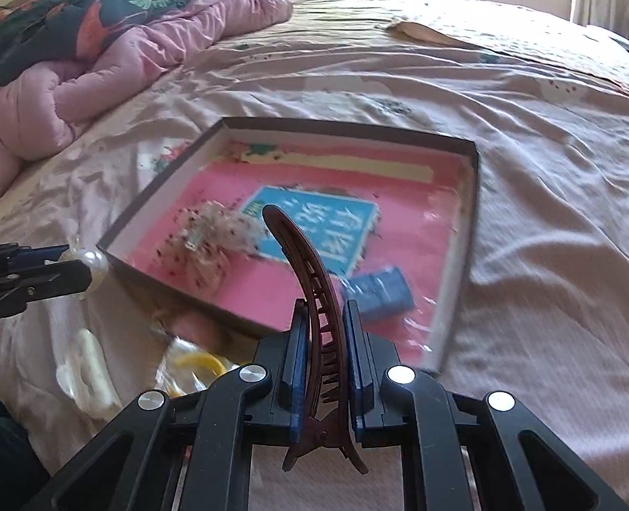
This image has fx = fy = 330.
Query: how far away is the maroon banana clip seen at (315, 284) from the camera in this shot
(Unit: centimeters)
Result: It's about 11.0 cm away.
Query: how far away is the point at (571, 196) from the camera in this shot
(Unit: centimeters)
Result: It's about 24.4 cm away.
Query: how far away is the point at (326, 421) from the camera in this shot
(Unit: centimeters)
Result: It's about 9.4 cm away.
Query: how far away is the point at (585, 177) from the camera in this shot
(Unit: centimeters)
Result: It's about 25.3 cm away.
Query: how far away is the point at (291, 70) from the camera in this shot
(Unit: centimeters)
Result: It's about 53.8 cm away.
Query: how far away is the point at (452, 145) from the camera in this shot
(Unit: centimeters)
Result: It's about 28.4 cm away.
